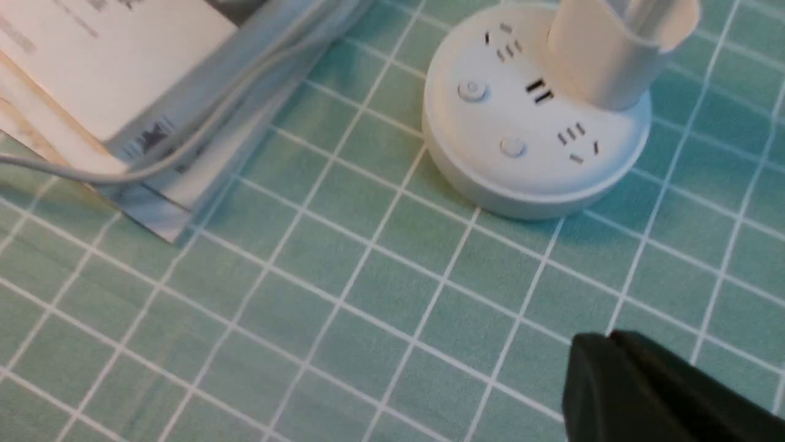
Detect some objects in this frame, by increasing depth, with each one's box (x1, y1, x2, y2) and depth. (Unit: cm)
- white book: [0, 0, 368, 211], 31.7 cm
- white round device: [423, 4, 651, 220], 31.9 cm
- white book: [0, 0, 267, 144], 31.9 cm

